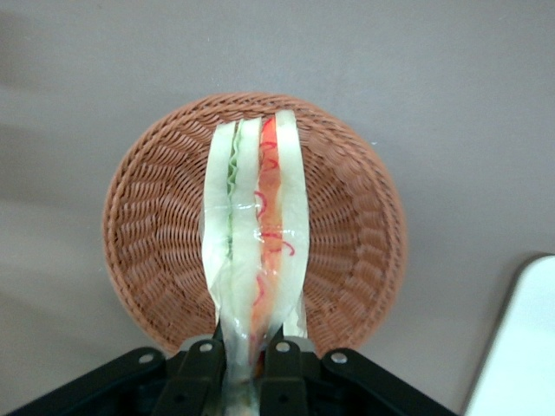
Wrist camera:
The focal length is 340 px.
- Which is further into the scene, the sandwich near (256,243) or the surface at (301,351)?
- the sandwich near (256,243)
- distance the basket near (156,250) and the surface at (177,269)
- 31 millimetres
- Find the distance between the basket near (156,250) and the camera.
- 372 millimetres
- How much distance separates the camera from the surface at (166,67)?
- 337 millimetres
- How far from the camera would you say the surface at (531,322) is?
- 380 millimetres
